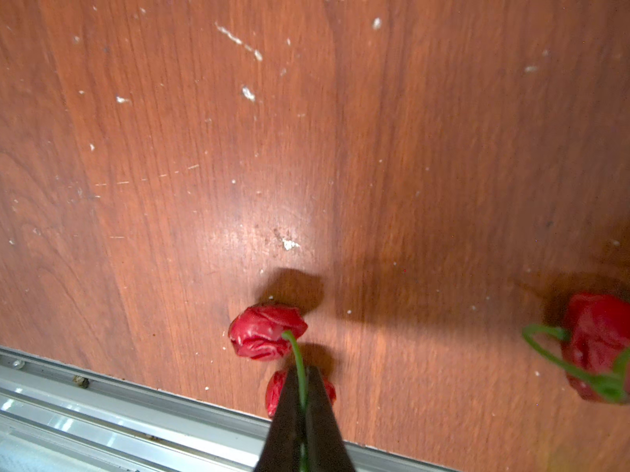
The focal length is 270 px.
Does the spot at pixel column 377, row 123 sit beyond the 200 millimeters mark from the camera? (Y/N)
N
Now find how far the spot at pixel column 449, row 198 is from the metal rail at pixel column 62, row 408. Use a full sentence.
The segment joining the metal rail at pixel column 62, row 408 and the spot at pixel column 449, row 198 has a length of 314 millimeters.
What is the depth separation between the spot at pixel column 449, row 198 and the spot at pixel column 72, row 137, the farther of the two? Use a full sentence.
The depth of the spot at pixel column 72, row 137 exceeds that of the spot at pixel column 449, row 198 by 24 millimeters.
Where along the depth axis is the metal rail at pixel column 62, row 408, counting from the camera? Use a full sentence.
Along the camera's viewing axis, the metal rail at pixel column 62, row 408 is 210 millimeters out.
Pick the farther one: the spot at pixel column 75, row 177 or the spot at pixel column 334, row 158. Use a full sentence.
Of the spot at pixel column 75, row 177 and the spot at pixel column 334, row 158, the more distant from the viewpoint is the spot at pixel column 75, row 177.
Checking: how far is the spot at pixel column 275, row 117 from my camera right now? Use a full sentence.
The depth of the spot at pixel column 275, row 117 is 97 millimeters.
